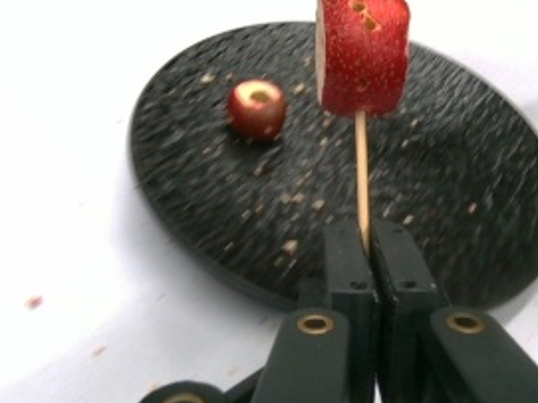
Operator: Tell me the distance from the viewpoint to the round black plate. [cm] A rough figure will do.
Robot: 19 centimeters
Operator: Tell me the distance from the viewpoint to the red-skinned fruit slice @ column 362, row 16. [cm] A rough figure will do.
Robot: 8 centimeters
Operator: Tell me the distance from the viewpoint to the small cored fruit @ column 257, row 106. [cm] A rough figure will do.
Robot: 20 centimeters
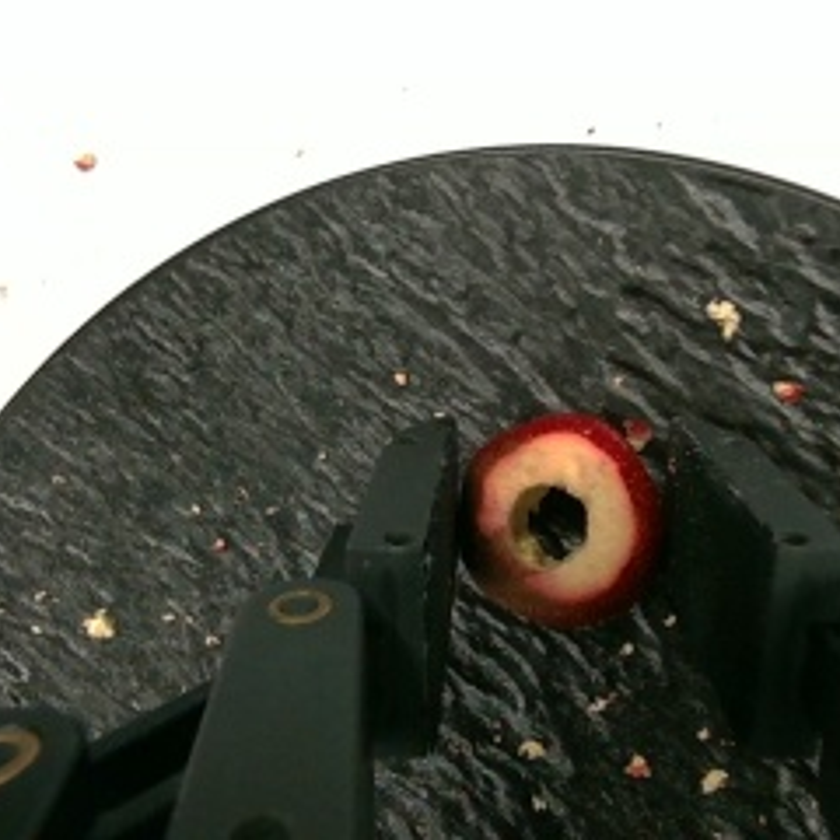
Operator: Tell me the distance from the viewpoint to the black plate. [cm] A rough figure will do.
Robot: 12 centimeters
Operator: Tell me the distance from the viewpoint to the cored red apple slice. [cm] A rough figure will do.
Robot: 8 centimeters
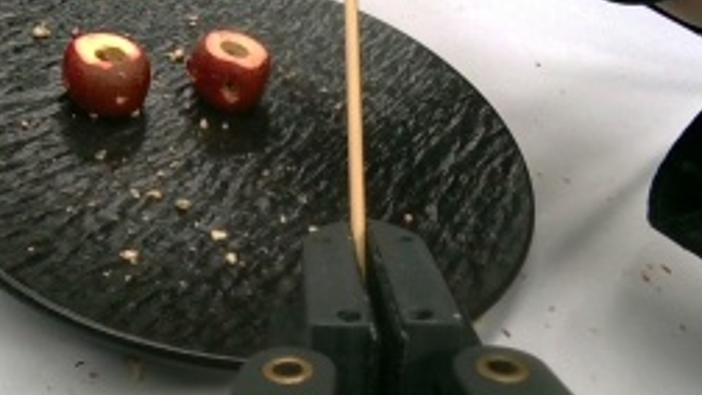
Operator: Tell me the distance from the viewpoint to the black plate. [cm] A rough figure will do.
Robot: 18 centimeters
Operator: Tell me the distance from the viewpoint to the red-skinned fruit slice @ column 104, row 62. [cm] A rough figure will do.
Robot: 20 centimeters
